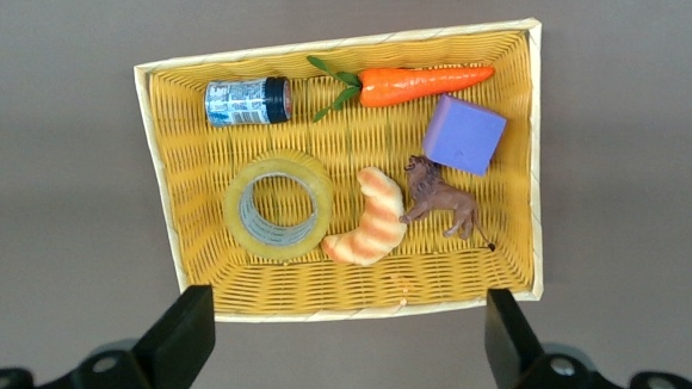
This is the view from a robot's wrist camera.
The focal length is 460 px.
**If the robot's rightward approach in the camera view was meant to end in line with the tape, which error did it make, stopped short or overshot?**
Overshot

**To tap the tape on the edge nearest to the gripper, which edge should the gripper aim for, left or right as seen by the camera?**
Right

